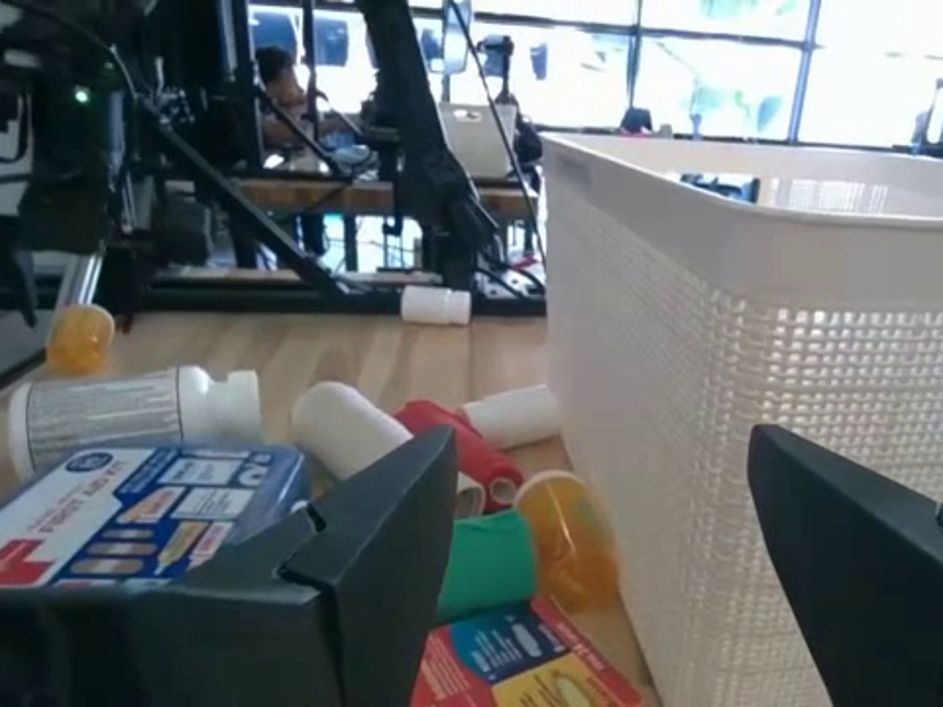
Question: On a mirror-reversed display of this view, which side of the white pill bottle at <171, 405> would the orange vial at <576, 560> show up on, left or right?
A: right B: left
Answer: B

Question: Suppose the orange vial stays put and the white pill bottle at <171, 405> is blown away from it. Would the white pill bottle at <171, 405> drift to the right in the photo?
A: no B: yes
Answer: A

